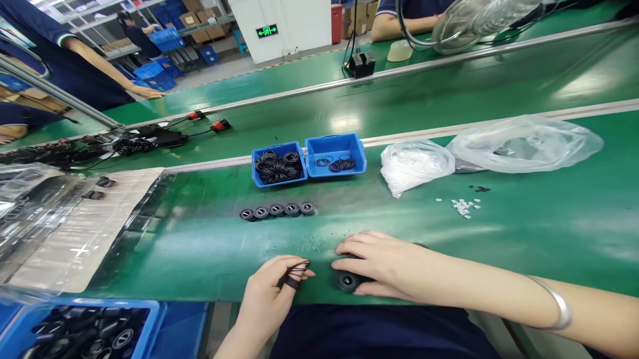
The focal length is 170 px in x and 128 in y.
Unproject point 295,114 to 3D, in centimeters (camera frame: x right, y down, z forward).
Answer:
(-9.5, -33.3, 63.6)

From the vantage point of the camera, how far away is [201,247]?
31.6 cm

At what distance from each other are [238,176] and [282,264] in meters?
0.312

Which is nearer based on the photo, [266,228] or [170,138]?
[266,228]

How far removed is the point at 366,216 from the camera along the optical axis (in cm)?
34.0

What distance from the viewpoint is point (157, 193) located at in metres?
0.421

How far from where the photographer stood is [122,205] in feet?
1.148

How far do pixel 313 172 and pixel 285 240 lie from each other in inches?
8.38

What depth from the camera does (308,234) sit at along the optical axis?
0.322 m

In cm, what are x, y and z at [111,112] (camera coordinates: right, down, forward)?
(-154.8, -67.0, 101.3)

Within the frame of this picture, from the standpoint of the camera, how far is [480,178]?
0.374 metres

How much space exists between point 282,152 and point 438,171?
309 millimetres

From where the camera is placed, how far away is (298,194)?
380mm

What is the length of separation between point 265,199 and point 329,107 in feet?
1.750

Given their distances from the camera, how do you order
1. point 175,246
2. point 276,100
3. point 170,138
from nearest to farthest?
point 175,246 → point 170,138 → point 276,100

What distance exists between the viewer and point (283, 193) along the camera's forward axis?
385mm

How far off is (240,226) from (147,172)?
0.366m

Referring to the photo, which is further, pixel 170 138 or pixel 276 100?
pixel 276 100

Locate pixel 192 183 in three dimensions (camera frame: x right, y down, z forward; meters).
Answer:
(-0.374, 0.015, 0.434)

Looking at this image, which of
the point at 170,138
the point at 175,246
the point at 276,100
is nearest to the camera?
the point at 175,246

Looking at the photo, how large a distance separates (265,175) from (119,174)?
1.657ft

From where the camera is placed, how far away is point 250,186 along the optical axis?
0.404 meters
